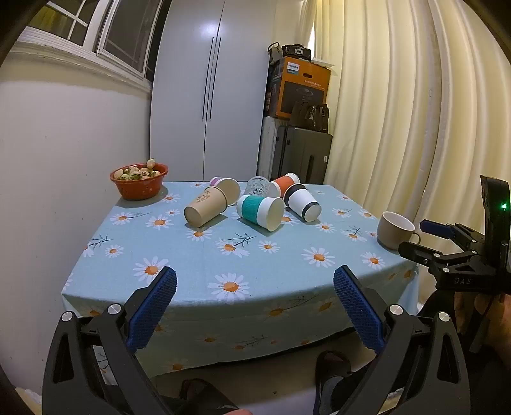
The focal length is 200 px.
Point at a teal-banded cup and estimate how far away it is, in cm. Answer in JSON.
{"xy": [265, 212], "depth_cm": 40.4}
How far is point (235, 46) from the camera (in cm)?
126.2
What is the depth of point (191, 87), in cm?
136.7
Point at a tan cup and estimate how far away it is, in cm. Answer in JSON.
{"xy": [211, 202], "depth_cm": 42.1}
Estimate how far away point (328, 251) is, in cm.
38.9
